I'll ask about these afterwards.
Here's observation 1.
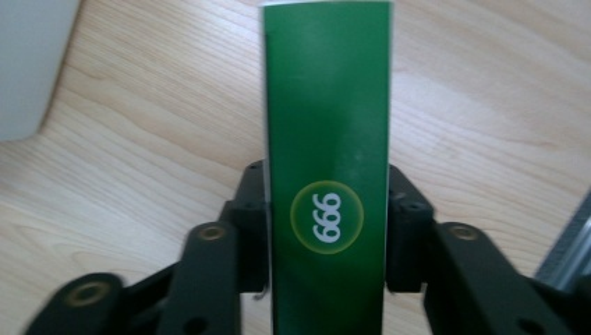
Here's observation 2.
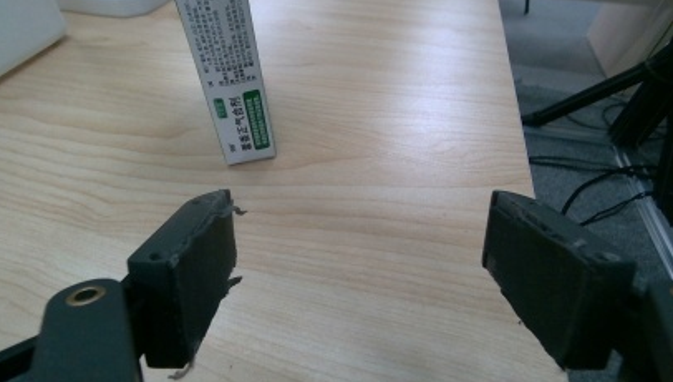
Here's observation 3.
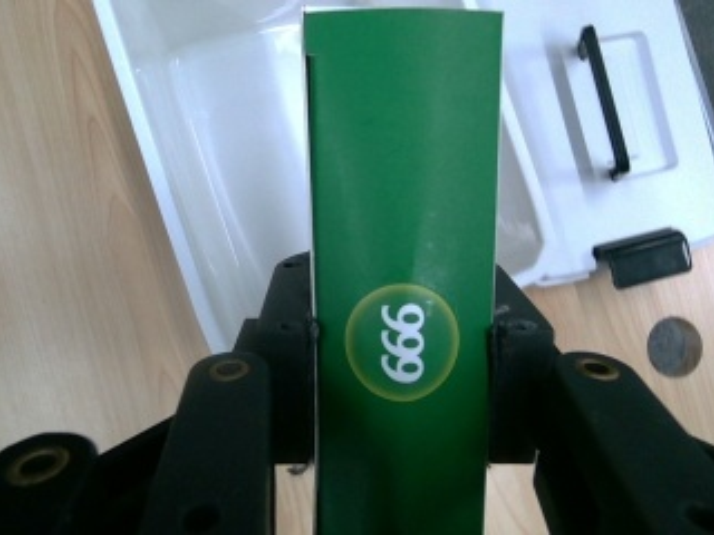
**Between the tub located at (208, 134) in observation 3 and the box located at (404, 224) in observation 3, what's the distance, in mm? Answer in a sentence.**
The estimated distance from the box located at (404, 224) in observation 3 to the tub located at (208, 134) in observation 3 is 306 mm.

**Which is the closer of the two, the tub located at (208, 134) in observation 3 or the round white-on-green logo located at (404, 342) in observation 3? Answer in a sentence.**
In the comparison between the tub located at (208, 134) in observation 3 and the round white-on-green logo located at (404, 342) in observation 3, the closer to the camera is the round white-on-green logo.

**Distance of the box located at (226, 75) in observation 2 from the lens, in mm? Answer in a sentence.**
Seen from the camera, the box located at (226, 75) in observation 2 lies at a depth of 161 mm.

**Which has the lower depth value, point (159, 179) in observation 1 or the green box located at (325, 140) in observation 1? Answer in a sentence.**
When point (159, 179) in observation 1 and the green box located at (325, 140) in observation 1 are compared by distance to the camera, the closer is the green box located at (325, 140) in observation 1.

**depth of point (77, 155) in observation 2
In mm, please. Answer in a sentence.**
In camera coordinates, point (77, 155) in observation 2 has a depth of 203 mm.

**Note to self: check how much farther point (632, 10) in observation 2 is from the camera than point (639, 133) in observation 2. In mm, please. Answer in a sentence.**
Relative to point (639, 133) in observation 2, point (632, 10) in observation 2 is further back by 263 mm.

